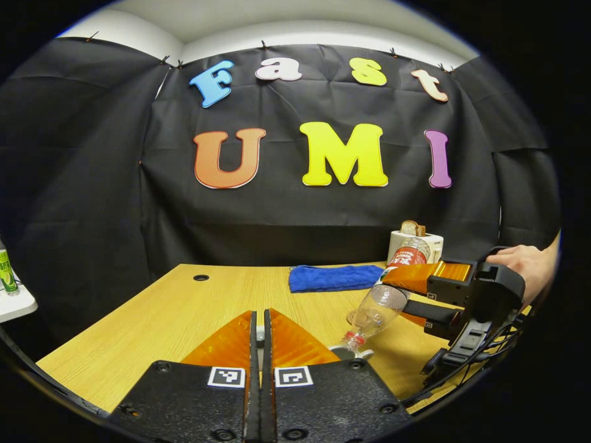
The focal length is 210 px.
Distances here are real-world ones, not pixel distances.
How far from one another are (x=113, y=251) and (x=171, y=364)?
2.428 ft

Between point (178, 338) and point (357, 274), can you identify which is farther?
point (357, 274)

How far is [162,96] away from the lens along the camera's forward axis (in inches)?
26.55

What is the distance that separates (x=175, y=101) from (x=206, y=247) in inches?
31.91

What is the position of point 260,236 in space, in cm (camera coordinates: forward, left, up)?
(68.7, 11.9, -5.8)

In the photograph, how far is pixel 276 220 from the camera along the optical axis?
687 millimetres

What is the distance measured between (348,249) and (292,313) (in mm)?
393

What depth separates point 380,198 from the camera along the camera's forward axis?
2.297 ft

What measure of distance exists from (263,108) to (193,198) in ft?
1.654

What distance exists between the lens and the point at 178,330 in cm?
26.8

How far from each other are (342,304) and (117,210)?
2.645ft

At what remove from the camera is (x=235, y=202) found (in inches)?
27.07

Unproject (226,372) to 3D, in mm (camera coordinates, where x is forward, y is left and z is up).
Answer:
(60, 25, -73)

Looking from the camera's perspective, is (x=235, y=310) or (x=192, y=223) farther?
(x=192, y=223)

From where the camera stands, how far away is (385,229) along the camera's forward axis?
71.2cm

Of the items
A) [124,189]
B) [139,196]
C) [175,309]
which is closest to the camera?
[175,309]

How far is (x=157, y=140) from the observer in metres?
0.664

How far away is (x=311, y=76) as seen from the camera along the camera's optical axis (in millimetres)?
698

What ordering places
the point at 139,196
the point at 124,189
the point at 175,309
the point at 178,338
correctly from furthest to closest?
the point at 139,196 → the point at 124,189 → the point at 175,309 → the point at 178,338

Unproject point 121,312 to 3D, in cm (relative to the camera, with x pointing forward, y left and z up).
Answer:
(26.3, 34.7, -21.6)

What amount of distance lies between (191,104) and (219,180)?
0.489 m

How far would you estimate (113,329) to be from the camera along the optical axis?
0.655 ft

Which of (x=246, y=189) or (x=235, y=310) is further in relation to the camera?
(x=246, y=189)
